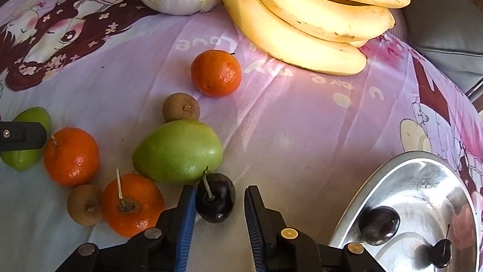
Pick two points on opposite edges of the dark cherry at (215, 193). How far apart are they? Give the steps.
Real size ~ 2.9 cm
Edge pixels: (215, 172), (215, 223)
Apparent size = 223 - 172 = 51 px
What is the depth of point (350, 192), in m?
0.137
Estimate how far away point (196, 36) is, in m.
0.199
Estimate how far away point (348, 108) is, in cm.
17.1
